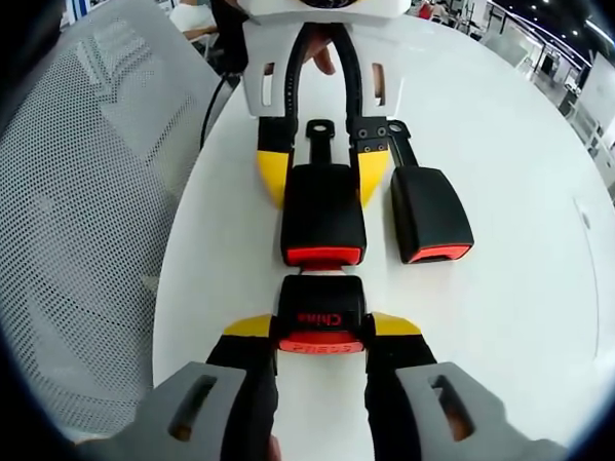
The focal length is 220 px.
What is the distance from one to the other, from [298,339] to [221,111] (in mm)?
274

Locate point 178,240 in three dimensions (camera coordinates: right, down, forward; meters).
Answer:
(-0.108, 0.009, 0.159)

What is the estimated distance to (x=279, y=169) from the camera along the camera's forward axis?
0.448 feet

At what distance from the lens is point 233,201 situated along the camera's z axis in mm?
172

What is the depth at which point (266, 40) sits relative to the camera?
3.35 inches

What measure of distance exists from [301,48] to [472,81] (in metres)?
0.47

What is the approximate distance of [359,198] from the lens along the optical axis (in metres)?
0.14

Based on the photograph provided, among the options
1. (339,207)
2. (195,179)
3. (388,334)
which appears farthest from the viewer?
(195,179)

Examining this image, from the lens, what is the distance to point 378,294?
0.13 m

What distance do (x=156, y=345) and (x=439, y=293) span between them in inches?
8.47

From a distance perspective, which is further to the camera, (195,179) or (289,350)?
(195,179)

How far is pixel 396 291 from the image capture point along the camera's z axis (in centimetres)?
13.4

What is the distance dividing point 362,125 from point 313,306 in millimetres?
109

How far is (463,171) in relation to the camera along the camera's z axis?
0.18 meters

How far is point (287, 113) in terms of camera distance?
0.12 meters

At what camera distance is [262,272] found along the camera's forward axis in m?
0.14

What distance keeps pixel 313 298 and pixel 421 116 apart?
0.25m

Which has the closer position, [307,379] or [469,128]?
[307,379]

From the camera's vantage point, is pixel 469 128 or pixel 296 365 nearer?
pixel 296 365

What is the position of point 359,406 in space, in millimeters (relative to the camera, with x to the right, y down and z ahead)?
(32, 112, 102)

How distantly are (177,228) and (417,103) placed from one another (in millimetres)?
321

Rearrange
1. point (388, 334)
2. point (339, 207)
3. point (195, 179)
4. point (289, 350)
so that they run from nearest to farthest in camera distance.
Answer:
1. point (388, 334)
2. point (289, 350)
3. point (339, 207)
4. point (195, 179)

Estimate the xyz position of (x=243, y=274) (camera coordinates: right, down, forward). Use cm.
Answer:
(-4.4, 3.1, 14.5)
